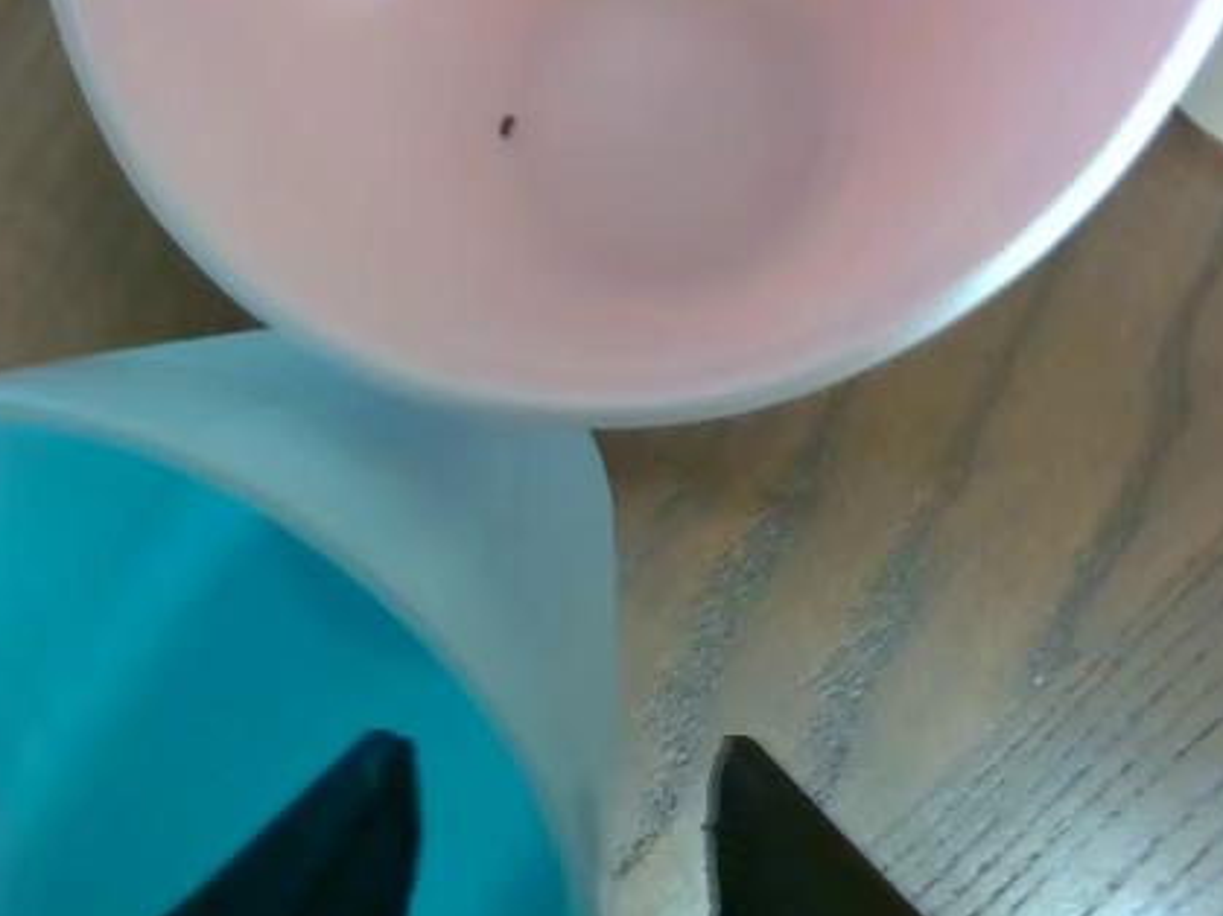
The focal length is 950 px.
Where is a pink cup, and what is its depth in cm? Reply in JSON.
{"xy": [608, 182], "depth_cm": 14.0}
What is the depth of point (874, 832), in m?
0.145
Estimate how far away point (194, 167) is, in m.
0.070
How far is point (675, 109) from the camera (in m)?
0.138
